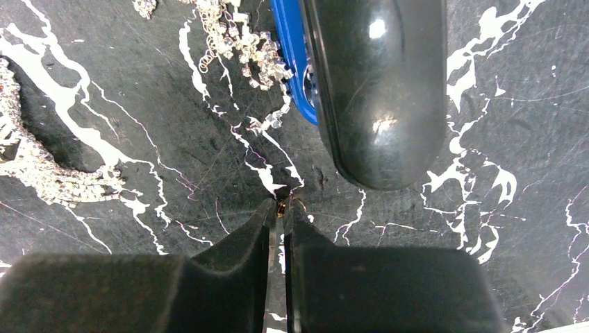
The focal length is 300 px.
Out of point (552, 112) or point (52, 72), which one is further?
point (552, 112)

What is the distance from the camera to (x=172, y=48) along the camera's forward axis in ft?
0.351

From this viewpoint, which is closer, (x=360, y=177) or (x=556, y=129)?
(x=360, y=177)

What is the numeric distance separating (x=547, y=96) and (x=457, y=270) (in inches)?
5.73

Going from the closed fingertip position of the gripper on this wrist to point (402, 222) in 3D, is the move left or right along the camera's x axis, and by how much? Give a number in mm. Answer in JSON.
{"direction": "right", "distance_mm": 69}

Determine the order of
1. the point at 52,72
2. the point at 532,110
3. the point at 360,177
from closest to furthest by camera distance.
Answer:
1. the point at 360,177
2. the point at 52,72
3. the point at 532,110

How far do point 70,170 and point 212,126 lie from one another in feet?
0.213

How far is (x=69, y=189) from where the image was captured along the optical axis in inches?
5.22

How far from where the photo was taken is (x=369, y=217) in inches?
6.50

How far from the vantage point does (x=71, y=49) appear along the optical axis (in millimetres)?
104

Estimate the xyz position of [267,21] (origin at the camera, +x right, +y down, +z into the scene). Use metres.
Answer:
(-0.010, -0.051, 0.103)

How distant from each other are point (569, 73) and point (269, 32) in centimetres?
12.9

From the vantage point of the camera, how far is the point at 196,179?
0.140m

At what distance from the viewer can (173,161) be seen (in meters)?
0.133

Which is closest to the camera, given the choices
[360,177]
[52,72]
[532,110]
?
[360,177]

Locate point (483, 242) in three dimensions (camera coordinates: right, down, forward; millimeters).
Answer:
(118, 46, 188)

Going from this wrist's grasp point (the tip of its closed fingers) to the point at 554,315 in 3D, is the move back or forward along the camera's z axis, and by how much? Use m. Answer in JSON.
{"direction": "forward", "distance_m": 0.104}

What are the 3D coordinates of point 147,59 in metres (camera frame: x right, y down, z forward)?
(-0.053, -0.040, 0.108)

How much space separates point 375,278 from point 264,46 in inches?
3.64

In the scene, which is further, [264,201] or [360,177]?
[264,201]

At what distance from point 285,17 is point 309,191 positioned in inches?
3.18

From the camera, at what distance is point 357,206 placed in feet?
0.523

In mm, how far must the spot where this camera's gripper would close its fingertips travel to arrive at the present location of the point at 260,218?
35

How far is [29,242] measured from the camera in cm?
15.1

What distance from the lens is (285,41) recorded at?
0.335ft

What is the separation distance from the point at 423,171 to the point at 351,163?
0.018 metres

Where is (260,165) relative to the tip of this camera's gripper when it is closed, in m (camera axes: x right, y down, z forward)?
(-0.008, -0.019, -0.010)
